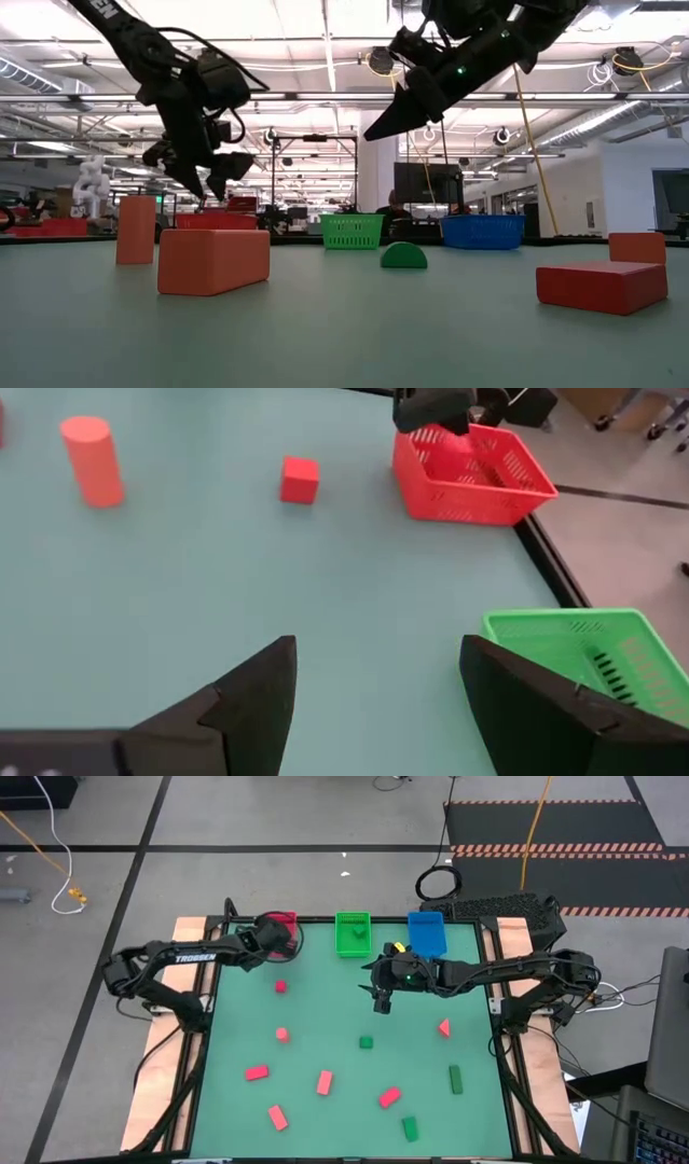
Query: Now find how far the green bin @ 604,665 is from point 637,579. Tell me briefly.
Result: About 209.0 centimeters, straight-line.
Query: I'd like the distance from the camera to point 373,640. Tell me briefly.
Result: Its depth is about 28.8 centimeters.
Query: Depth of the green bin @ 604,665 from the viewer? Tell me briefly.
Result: Close to 31.9 centimeters.
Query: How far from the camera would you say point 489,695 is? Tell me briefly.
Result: 8.9 centimeters from the camera.
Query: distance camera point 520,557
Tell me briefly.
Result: Estimated at 39.3 centimeters.
